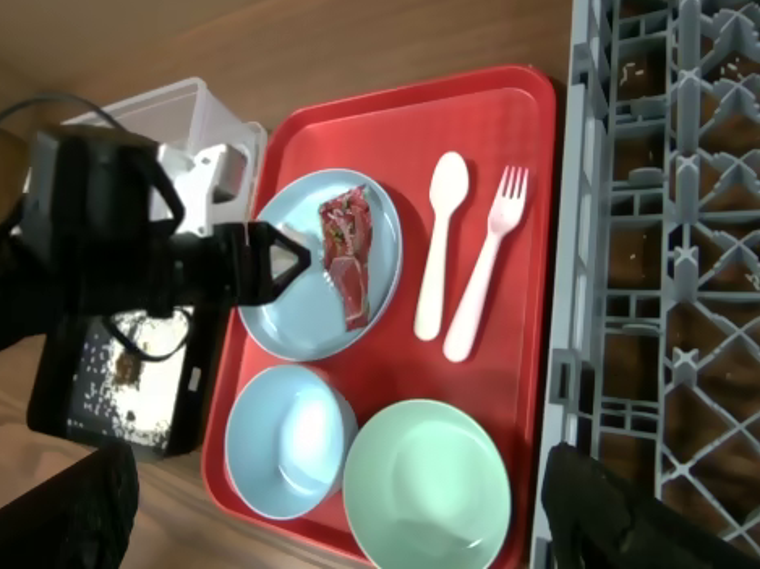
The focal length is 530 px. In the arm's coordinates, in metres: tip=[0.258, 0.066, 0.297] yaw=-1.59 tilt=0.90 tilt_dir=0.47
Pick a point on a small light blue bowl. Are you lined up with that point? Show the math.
Small light blue bowl: pixel (292, 417)
Where the gripper would land if lowered straight down: (575, 463)
Offset right in the picture ≈ -0.232 m
Offset up in the picture ≈ 0.036 m
Picture right, in the arm's axes = (cos(yaw), sin(yaw)) = (cos(-1.59), sin(-1.59)) = (-0.019, -1.000)
Picture up, in the arm's axes = (-sin(yaw), cos(yaw)) = (1.000, -0.019)
Move = offset right × picture right + offset up × picture up = -0.232 × (-0.019, -1.000) + 0.036 × (1.000, -0.019) = (0.040, 0.231) m
Target = tip + move = (0.258, 0.066) + (0.040, 0.231) = (0.298, 0.297) m
Distance to move = √(0.040² + 0.231²) = 0.234 m
Lined up (within 0.02 m)? 0.234 ≥ 0.02, so no
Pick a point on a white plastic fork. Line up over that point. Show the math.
White plastic fork: pixel (509, 205)
Where the gripper would land if lowered straight down: (575, 463)
Offset right in the picture ≈ -0.024 m
Offset up in the picture ≈ 0.190 m
Picture right, in the arm's axes = (cos(yaw), sin(yaw)) = (cos(-1.59), sin(-1.59)) = (-0.019, -1.000)
Picture up, in the arm's axes = (-sin(yaw), cos(yaw)) = (1.000, -0.019)
Move = offset right × picture right + offset up × picture up = -0.024 × (-0.019, -1.000) + 0.190 × (1.000, -0.019) = (0.190, 0.020) m
Target = tip + move = (0.258, 0.066) + (0.190, 0.020) = (0.448, 0.086) m
Distance to move = √(0.190² + 0.020²) = 0.191 m
Lined up before the move (within 0.02 m)? 0.191 ≥ 0.02, so no
